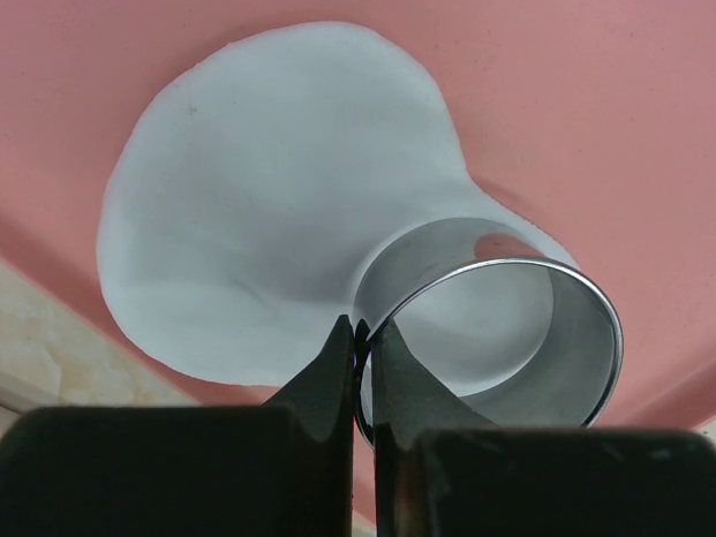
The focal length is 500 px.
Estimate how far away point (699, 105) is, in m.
0.136
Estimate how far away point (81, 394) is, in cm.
19.1
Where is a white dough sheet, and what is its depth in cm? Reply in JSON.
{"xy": [289, 161], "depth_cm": 13.8}
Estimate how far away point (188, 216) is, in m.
0.140
